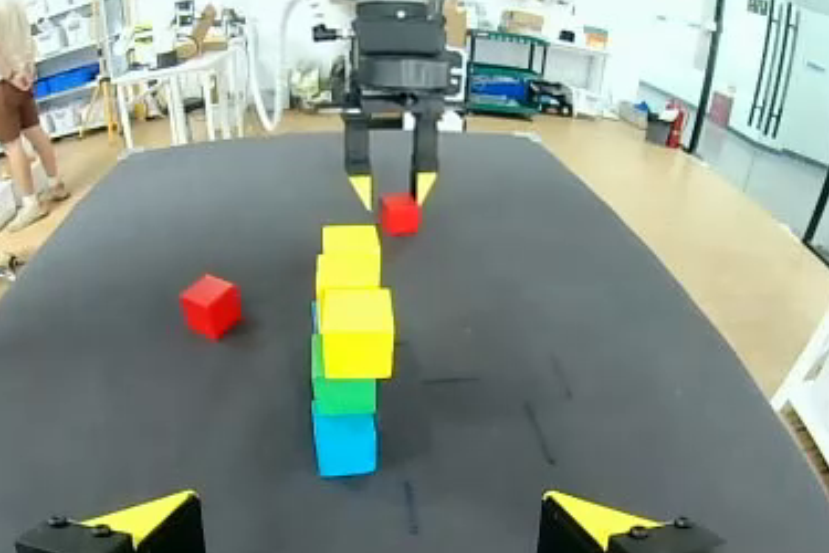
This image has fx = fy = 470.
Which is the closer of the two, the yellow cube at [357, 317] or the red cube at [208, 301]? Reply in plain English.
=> Closer: the yellow cube
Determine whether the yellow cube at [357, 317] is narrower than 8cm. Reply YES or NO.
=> YES.
